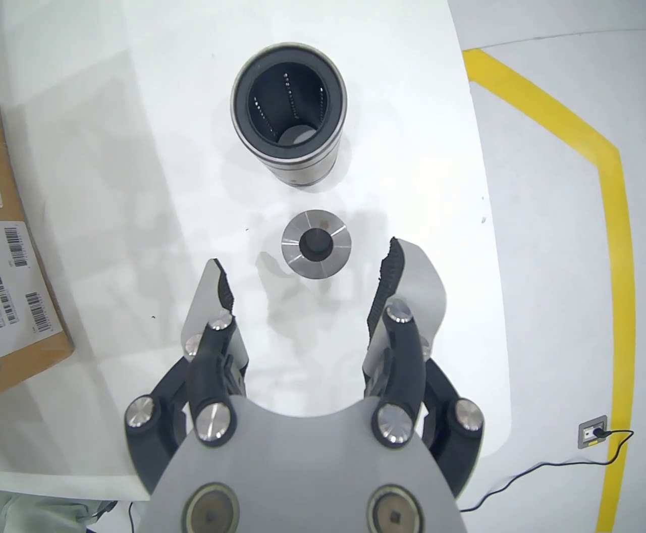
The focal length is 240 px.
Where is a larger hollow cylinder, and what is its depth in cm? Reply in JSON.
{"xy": [289, 116], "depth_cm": 15.1}
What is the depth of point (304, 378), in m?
0.20
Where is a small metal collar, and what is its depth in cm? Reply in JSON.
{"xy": [316, 243], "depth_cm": 12.9}
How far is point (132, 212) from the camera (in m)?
0.18
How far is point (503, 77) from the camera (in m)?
0.67
